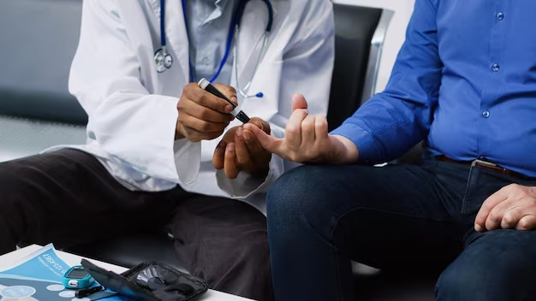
(1) How long is the black pen-shaped device seen at (221, 95) please? Answer in meters.
Solution: 0.10m
(2) how far away is the black pen-shaped device seen at (221, 95) from the camera in this shot
Answer in meters.
Solution: 1.48m
